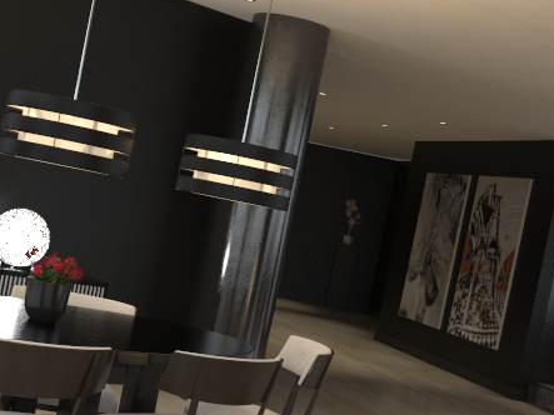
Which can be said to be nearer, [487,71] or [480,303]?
[487,71]

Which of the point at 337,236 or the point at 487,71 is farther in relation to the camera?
the point at 337,236

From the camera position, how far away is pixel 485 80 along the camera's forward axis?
28.3ft

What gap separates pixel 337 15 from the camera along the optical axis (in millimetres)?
7220

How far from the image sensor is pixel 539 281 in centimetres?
1130

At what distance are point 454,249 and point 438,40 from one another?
6068 millimetres

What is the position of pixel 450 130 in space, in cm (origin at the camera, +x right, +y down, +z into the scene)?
(200, -88, 1271)

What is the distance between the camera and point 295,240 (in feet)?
62.8

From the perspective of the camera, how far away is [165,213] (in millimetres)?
7855

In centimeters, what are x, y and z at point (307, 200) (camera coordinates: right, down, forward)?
(52, -11, 1913)

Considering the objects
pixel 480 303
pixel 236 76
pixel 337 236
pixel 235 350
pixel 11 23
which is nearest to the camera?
pixel 235 350

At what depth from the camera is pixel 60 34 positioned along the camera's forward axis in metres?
7.18

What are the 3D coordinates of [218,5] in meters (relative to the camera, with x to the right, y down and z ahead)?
(-0.41, -1.40, 7.74)

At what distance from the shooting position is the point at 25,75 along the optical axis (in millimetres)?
7056

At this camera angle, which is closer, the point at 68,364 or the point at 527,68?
the point at 68,364

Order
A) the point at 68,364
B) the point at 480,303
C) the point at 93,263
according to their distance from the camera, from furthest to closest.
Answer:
the point at 480,303, the point at 93,263, the point at 68,364

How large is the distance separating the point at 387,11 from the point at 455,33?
515mm

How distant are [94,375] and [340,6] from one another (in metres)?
3.67

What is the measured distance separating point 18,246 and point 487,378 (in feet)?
22.0

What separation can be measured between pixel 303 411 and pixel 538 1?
369 centimetres

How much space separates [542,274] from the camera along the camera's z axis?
445 inches

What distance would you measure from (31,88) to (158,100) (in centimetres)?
96

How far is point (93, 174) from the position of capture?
7.45 metres
